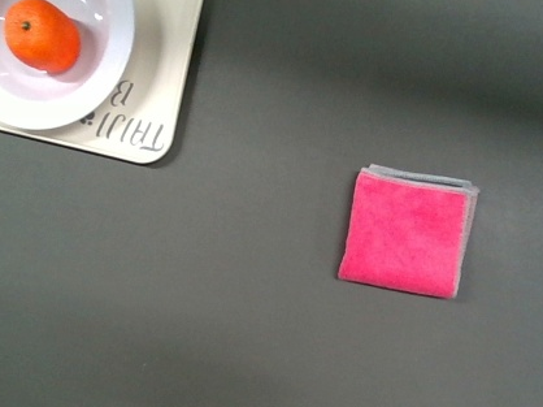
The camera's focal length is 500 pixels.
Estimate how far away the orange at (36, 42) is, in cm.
51.5
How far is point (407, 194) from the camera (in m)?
0.512
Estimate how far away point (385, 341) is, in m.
0.542
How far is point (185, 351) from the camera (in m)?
0.569
